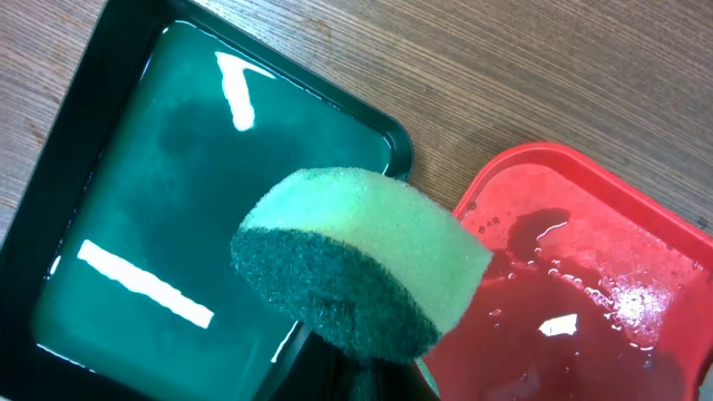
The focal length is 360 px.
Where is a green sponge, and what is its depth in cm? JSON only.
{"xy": [354, 254], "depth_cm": 6.3}
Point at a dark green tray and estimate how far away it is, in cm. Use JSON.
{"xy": [196, 116], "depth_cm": 23.6}
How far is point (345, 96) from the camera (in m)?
0.208
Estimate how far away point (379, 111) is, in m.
0.196
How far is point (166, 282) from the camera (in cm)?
25.3
